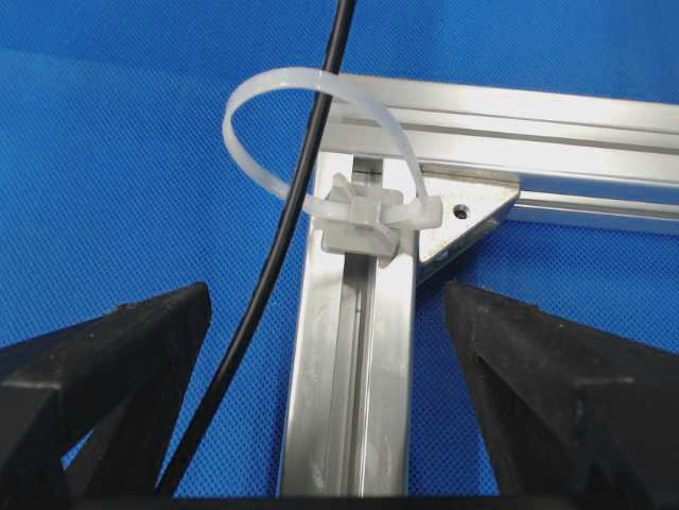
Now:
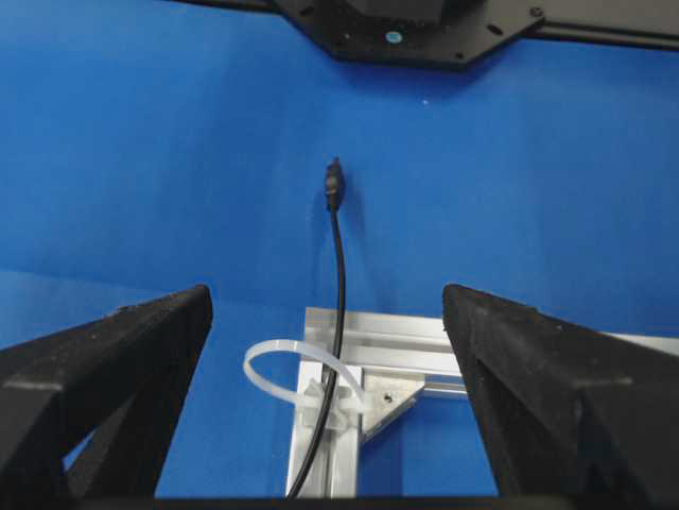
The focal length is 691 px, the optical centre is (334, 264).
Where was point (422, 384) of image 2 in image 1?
[515, 191]
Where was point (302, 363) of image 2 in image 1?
[322, 155]
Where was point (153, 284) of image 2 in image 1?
[95, 54]
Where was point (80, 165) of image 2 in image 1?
out of view
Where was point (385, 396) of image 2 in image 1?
[456, 210]
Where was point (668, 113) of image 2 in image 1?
out of view
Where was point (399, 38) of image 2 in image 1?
out of view
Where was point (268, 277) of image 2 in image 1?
[270, 47]
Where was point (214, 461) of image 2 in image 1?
hidden
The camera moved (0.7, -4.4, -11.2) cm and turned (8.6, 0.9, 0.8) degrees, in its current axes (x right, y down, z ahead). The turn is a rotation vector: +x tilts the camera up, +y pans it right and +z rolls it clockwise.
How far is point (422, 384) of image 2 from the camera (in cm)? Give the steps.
In image 1: (515, 191)
Lens distortion: small
With the camera's turn undone = (515, 191) rotated by (-8.6, -0.9, -0.8) degrees = (502, 293)
Parallax in y = 293 - 384 = -91 px
Pixels from centre = 293 - 264 = 29 px
Depth = (focal length * move down - pixels from centre * move ahead) / parallax = (691 * (-4.4) - 29 * (-11.2)) / (-91) = (-3040.4 - (-324.8)) / (-91) = -2715.6 / (-91) = 29.8 cm
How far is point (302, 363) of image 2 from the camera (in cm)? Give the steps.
In image 1: (322, 155)
Lens distortion: small
With the camera's turn undone = (322, 155) rotated by (-8.6, -0.9, -0.8) degrees = (311, 260)
Parallax in y = 260 - 363 = -103 px
Pixels from centre = 260 - 264 = -4 px
Depth = (focal length * move down - pixels from centre * move ahead) / parallax = (691 * (-4.4) - (-4) * (-11.2)) / (-103) = (-3040.4 - 44.8) / (-103) = -3085.2 / (-103) = 30.0 cm
